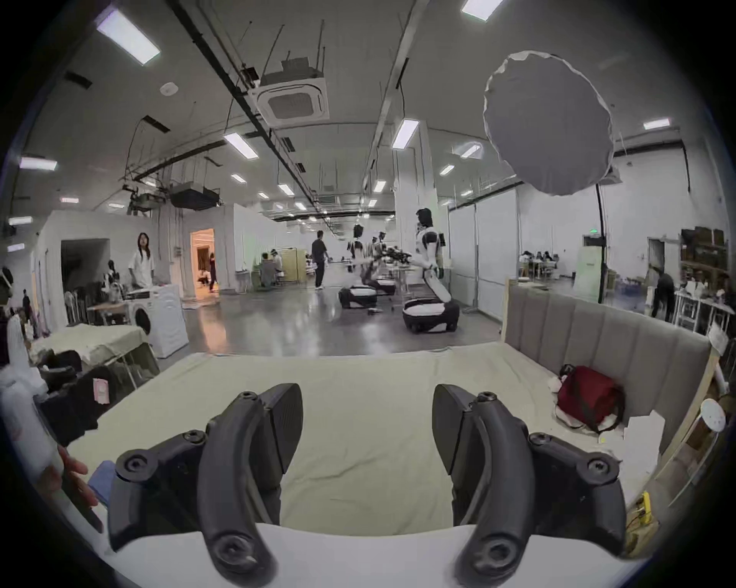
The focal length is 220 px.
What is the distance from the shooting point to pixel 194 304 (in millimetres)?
4846

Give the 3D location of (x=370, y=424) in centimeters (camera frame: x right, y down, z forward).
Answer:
(0.8, 41.8, 61.8)

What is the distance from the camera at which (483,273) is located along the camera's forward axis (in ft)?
10.023

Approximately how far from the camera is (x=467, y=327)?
271.6 cm

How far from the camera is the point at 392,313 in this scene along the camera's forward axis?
3.647 m

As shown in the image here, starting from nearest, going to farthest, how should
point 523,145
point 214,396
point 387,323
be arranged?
point 214,396 → point 523,145 → point 387,323

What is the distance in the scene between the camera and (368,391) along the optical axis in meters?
0.807

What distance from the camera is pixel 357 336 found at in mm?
2689

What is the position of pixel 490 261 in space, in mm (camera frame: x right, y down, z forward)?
(1793, -478, 2851)

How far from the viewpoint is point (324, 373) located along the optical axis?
958 millimetres

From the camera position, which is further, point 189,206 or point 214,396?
point 189,206

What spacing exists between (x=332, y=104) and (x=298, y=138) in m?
2.060

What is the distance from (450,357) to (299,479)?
89.5 centimetres

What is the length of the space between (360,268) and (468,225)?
2091 mm

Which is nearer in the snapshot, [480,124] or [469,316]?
[469,316]

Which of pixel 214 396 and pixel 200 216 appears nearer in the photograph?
pixel 214 396

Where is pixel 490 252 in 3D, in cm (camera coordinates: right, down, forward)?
(178.4, -61.5, 282.2)

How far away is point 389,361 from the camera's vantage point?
106.1 centimetres

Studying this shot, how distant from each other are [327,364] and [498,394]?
0.790m

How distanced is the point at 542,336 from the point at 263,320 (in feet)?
12.365

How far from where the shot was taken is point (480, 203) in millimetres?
2876

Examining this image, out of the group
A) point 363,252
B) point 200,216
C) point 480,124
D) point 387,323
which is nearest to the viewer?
point 387,323

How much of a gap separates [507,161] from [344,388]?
5.209ft
